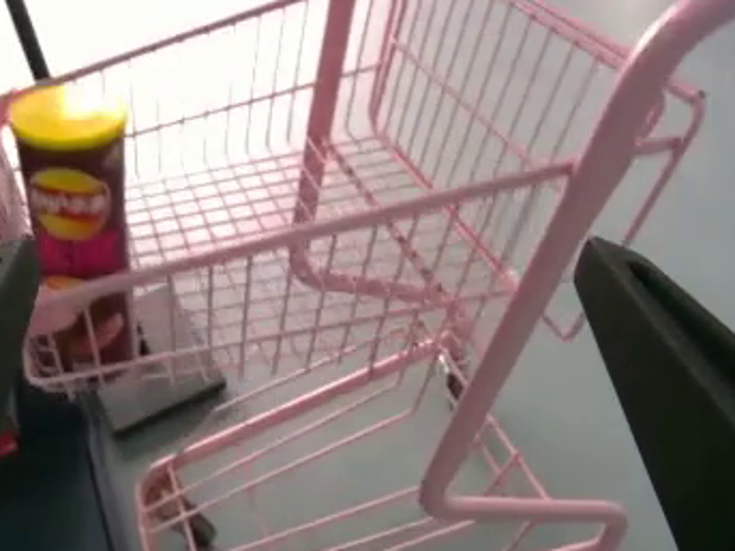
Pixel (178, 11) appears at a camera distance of 100in.
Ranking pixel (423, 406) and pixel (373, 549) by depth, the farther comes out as pixel (423, 406).
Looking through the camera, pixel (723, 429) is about 4in away.
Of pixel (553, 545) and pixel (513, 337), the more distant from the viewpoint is pixel (553, 545).
